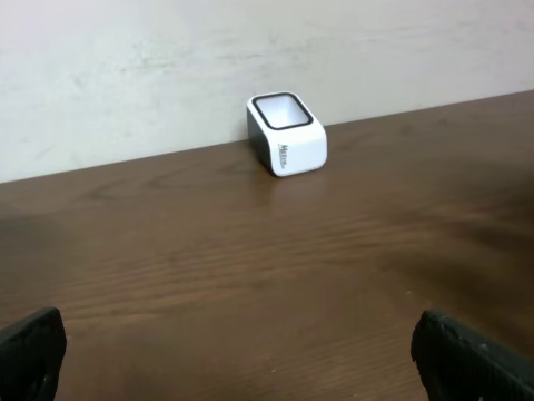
Hey, is the white barcode scanner within 60 centimeters of your fingertips right now?
A. No
B. Yes
Answer: B. Yes
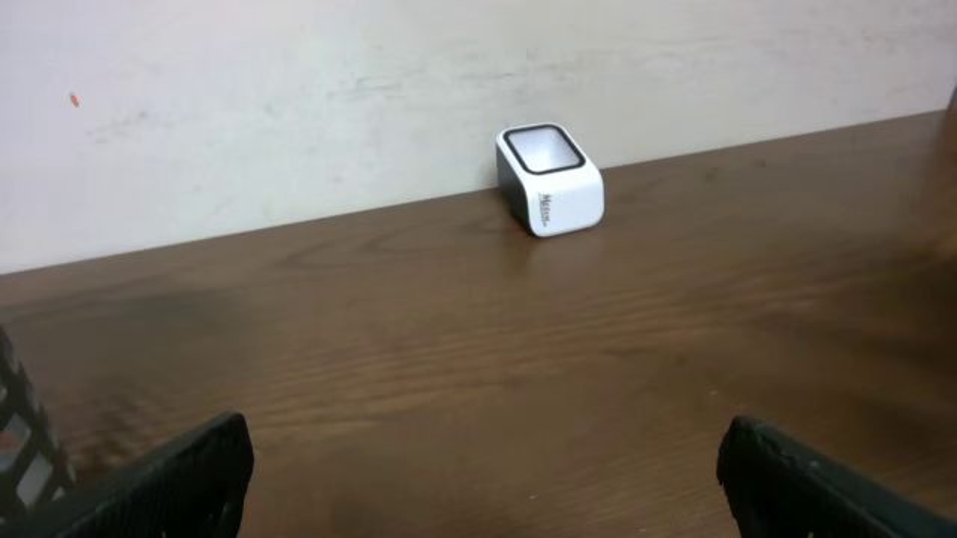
Hey, is the white barcode scanner within 80 centimeters of your fingertips right now?
A. No
B. Yes
Answer: B. Yes
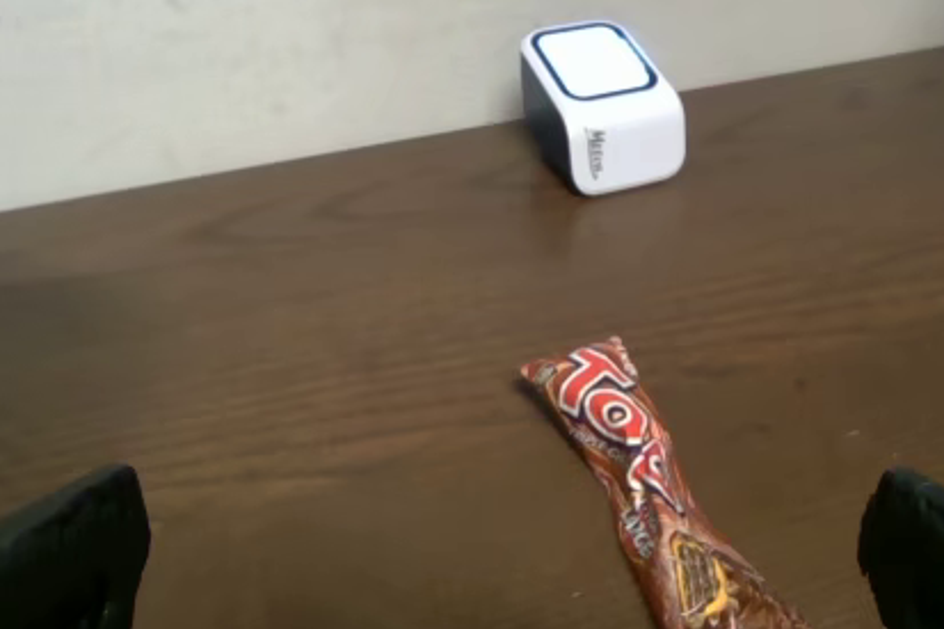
Hey, is the red wrapper within 9 centimeters of your fingertips right now?
A. No
B. Yes
Answer: A. No
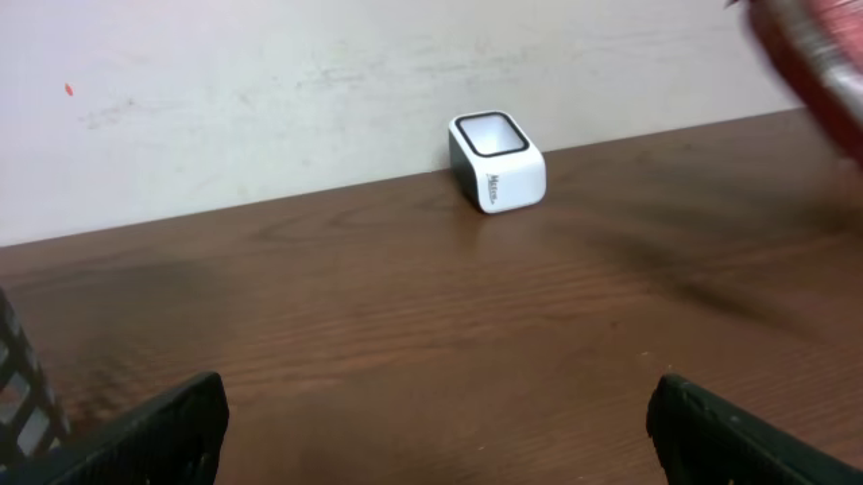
Hey, is the white barcode scanner within 30 centimeters of your fingertips right now?
A. Yes
B. No
Answer: B. No
